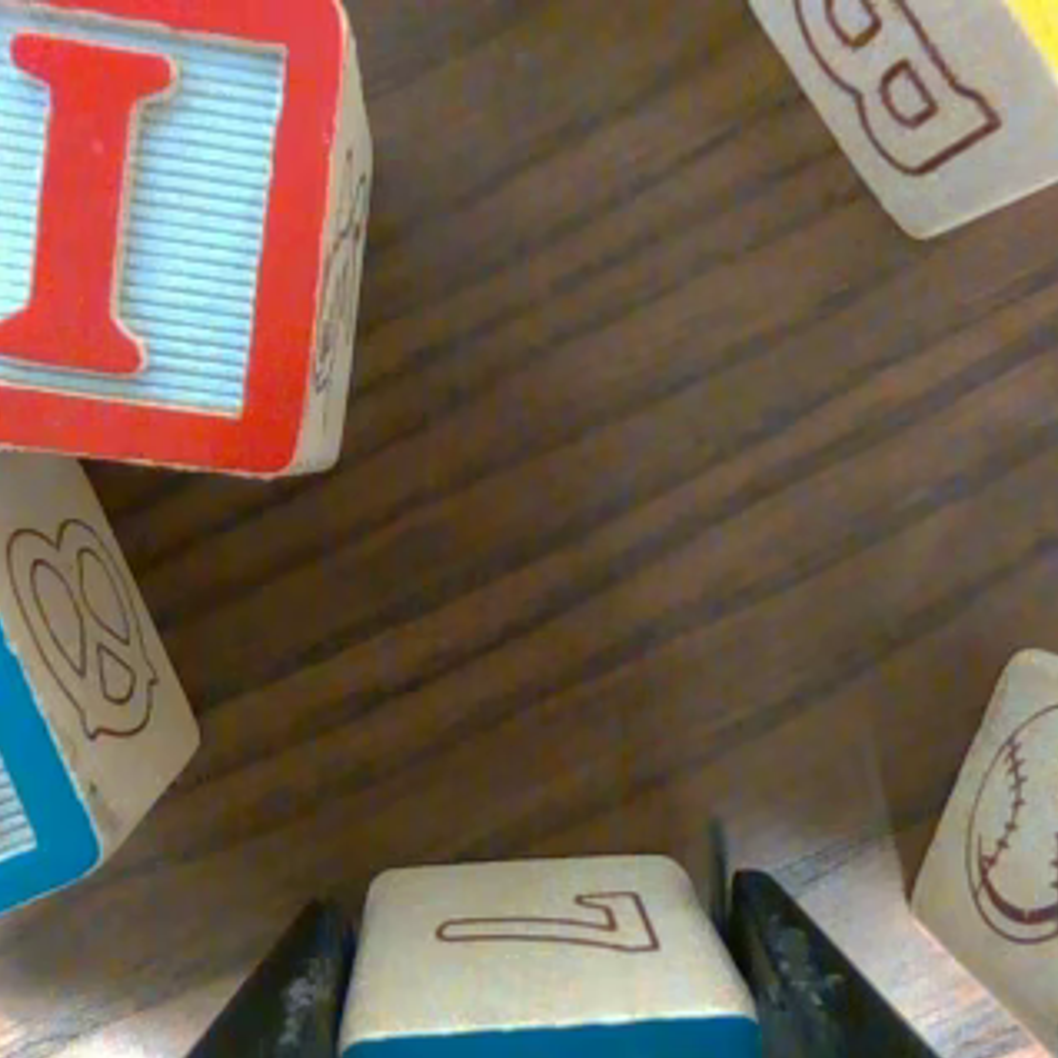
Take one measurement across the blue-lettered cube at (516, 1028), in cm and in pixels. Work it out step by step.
Physical size ≈ 2.8 cm
Edge pixels: (344, 1028), (756, 1028)
Size in the image = 756 - 344 = 412 px
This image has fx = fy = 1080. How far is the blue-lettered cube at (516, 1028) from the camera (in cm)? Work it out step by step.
Depth = focal length * physical size / size in the image = 1080 * 2.8 / 412 = 7.3 cm
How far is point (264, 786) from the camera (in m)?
0.10
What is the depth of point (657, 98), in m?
0.10
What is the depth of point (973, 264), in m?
0.10
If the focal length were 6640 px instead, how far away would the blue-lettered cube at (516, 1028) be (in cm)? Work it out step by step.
Depth = focal length * physical size / size in the image = 6640 * 2.8 / 412 = 45.1 cm
